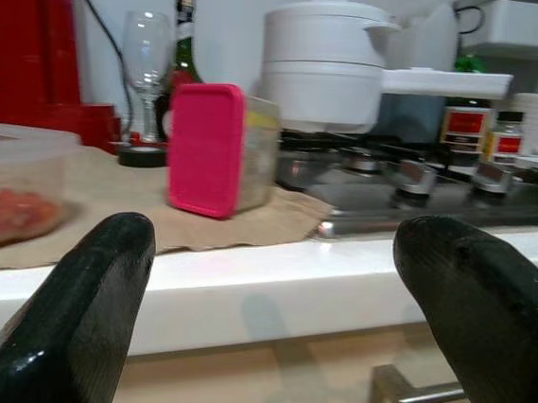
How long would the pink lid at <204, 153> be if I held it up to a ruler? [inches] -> Approximately 4 in.
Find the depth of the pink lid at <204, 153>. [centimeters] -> The camera is 27 cm from the pink lid at <204, 153>.
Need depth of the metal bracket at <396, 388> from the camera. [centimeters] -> Roughly 23 cm from the viewpoint.
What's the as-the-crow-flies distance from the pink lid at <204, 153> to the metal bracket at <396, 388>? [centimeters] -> About 20 cm, straight-line.
